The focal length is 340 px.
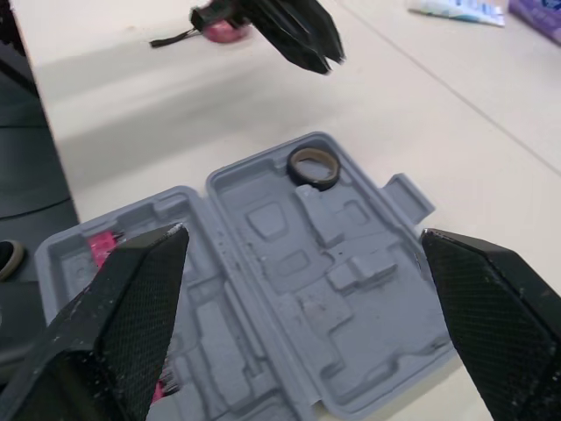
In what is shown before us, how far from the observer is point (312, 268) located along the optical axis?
9.91 inches

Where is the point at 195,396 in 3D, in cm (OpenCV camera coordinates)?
(-5.0, 10.5, 19.7)

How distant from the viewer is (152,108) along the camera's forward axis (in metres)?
0.354

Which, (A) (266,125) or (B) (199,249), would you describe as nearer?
(B) (199,249)

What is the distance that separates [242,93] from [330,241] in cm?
20.0

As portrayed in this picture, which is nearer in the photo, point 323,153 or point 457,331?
point 457,331

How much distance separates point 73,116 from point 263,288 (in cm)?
27.9

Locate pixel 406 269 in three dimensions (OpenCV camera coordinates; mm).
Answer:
(92, 41, 251)

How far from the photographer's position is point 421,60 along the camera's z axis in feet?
1.344

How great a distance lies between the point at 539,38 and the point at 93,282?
0.587 m

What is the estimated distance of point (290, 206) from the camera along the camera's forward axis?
28.0cm

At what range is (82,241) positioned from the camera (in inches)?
9.98

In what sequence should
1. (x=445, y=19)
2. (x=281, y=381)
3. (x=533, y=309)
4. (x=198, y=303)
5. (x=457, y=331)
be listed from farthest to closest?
(x=445, y=19)
(x=198, y=303)
(x=281, y=381)
(x=457, y=331)
(x=533, y=309)

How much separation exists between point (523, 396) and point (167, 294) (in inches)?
3.01

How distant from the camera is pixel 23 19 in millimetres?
442

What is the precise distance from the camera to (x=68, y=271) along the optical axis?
0.247 metres

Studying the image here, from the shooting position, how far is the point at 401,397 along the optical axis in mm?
216
